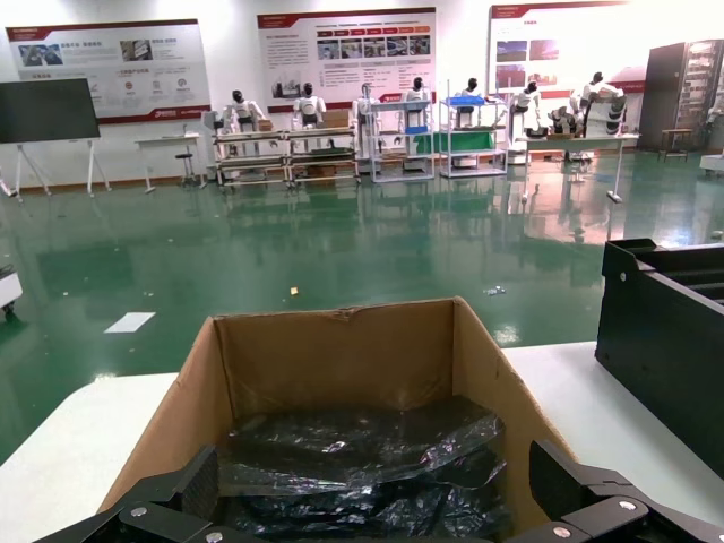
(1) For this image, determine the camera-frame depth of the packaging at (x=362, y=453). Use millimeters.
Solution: I'd say 372 mm.
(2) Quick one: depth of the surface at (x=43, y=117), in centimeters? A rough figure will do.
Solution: 520 cm, roughly.
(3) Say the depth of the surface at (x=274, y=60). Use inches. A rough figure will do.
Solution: That's 243 in.
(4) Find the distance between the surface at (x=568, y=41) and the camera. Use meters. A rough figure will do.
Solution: 5.72 m from the camera.
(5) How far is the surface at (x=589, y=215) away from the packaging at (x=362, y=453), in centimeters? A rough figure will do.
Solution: About 416 cm, straight-line.
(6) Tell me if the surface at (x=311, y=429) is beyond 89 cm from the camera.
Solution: No
